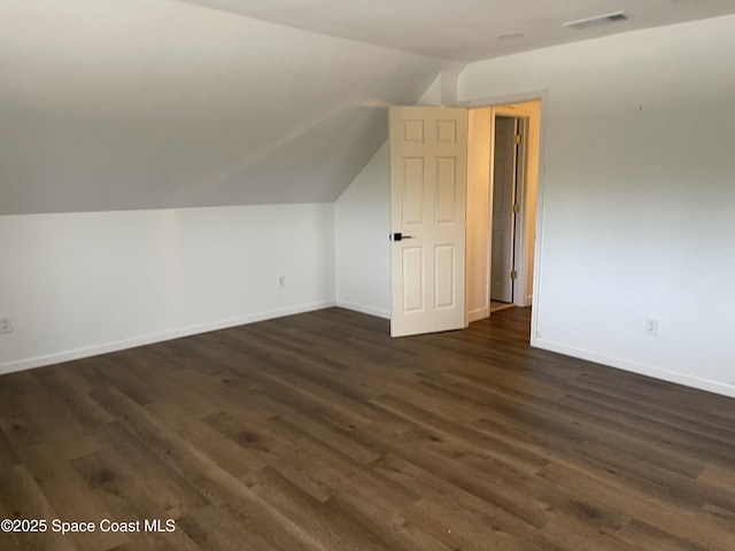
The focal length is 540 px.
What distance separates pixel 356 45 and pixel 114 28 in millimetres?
1644

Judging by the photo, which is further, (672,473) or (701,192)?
(701,192)

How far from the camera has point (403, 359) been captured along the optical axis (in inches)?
169

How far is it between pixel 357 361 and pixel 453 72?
2.69 metres

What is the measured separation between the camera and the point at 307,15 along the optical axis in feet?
10.5

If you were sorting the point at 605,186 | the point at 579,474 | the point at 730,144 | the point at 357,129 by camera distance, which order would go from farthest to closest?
the point at 357,129, the point at 605,186, the point at 730,144, the point at 579,474

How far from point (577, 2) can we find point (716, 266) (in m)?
1.91

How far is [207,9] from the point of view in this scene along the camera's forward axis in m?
3.05

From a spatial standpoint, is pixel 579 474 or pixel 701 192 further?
pixel 701 192

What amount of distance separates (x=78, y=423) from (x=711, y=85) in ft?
14.6

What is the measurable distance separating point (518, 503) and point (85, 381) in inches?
122

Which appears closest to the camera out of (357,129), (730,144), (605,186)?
(730,144)

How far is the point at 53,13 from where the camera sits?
2.71 m

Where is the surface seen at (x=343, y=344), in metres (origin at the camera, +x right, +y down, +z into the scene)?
(-0.21, 0.61, 4.70)

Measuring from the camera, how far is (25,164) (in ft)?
11.9

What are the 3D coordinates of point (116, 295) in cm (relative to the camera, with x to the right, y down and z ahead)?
(-213, 17, 456)

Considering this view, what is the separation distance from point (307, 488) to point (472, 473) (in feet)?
2.63

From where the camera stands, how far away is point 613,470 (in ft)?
8.66

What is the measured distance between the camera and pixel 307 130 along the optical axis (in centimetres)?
470

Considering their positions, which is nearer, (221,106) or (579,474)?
(579,474)

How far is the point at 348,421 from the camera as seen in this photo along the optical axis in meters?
3.19

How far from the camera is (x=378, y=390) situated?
3.65 metres

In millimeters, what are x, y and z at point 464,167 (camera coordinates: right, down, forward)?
(886, -991, 4898)
